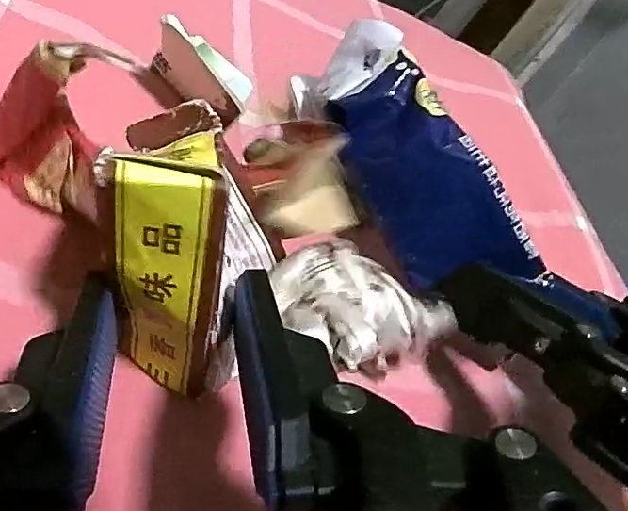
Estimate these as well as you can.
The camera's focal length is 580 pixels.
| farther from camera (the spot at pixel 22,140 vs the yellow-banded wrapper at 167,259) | spot at pixel 22,140 |
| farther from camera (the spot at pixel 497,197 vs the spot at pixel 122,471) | spot at pixel 497,197 |
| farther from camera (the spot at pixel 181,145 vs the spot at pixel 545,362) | spot at pixel 545,362 |
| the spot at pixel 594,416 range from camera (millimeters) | 133 |
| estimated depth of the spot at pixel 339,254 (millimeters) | 156 |
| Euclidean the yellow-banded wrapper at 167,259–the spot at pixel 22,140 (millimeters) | 62 |
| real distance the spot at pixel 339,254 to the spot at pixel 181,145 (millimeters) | 59 |
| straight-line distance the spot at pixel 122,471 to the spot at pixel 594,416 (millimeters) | 114 |
